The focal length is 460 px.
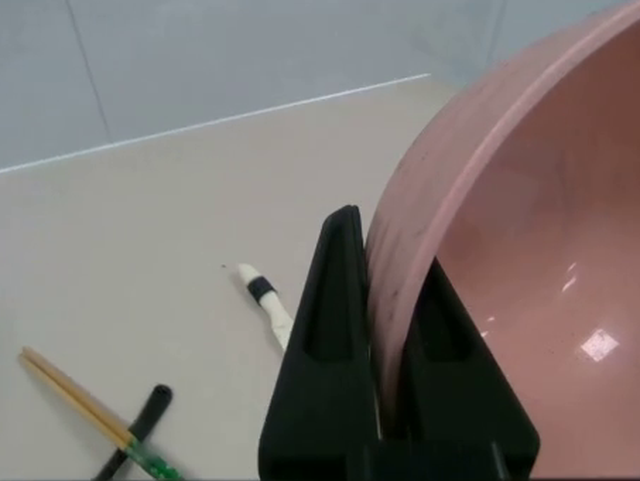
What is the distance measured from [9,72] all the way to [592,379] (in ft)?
2.215

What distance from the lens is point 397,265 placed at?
3.24 inches

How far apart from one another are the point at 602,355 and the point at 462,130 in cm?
12.3

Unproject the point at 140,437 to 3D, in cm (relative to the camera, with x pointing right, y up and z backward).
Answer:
(-14.2, -15.7, -37.1)

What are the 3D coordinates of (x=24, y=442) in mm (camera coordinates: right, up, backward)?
(-233, -159, -372)

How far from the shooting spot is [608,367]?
6.32 inches

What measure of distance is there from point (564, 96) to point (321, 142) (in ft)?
1.956

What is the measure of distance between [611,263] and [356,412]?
0.134 metres

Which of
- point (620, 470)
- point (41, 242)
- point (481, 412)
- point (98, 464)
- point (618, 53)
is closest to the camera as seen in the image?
point (481, 412)

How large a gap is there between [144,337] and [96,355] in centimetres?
4.3

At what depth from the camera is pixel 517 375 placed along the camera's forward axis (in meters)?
0.160

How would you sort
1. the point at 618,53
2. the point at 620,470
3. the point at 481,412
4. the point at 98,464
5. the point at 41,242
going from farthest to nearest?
the point at 41,242, the point at 98,464, the point at 620,470, the point at 618,53, the point at 481,412

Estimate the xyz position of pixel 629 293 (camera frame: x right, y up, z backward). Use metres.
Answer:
(0.110, -0.019, -0.159)

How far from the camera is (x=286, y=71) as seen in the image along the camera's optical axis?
0.768 m

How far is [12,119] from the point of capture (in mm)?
608

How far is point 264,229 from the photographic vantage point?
0.560 metres

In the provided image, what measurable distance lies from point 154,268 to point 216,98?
338 mm

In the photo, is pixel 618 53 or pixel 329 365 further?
pixel 618 53

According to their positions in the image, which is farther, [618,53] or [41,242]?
[41,242]

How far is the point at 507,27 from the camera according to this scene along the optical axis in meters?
0.974

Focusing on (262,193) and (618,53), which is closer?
(618,53)

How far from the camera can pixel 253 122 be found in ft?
2.435

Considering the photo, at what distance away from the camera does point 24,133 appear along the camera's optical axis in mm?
625
